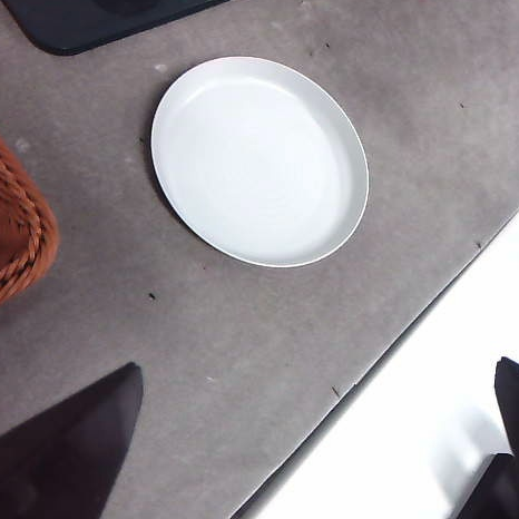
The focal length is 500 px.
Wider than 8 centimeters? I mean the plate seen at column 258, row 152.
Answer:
Yes
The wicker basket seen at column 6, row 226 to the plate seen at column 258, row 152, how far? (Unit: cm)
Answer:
20.0 centimeters
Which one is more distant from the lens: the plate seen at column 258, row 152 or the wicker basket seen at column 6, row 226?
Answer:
Farther: the plate
